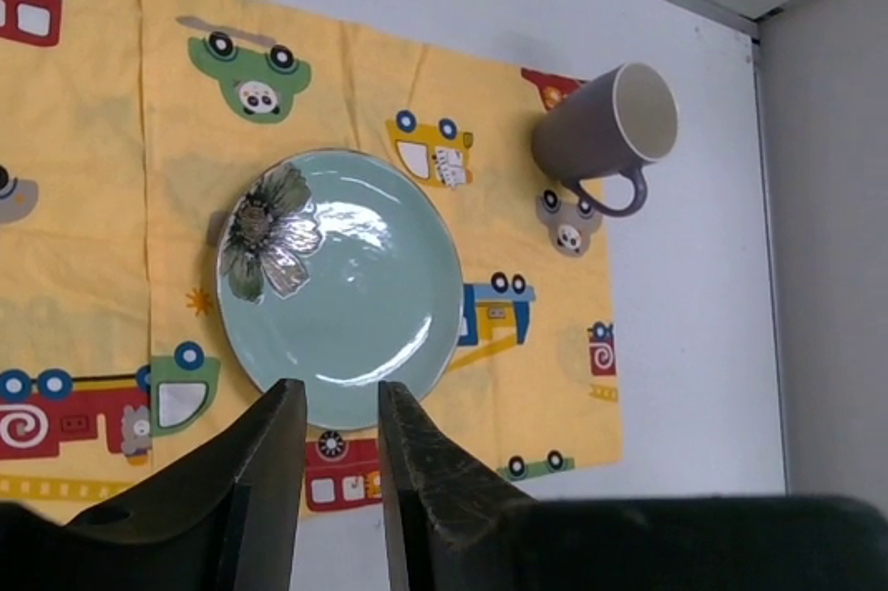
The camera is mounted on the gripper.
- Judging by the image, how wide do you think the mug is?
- 9.6 cm
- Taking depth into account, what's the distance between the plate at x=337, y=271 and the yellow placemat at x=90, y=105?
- 19.3 cm
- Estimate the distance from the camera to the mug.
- 50.1 cm
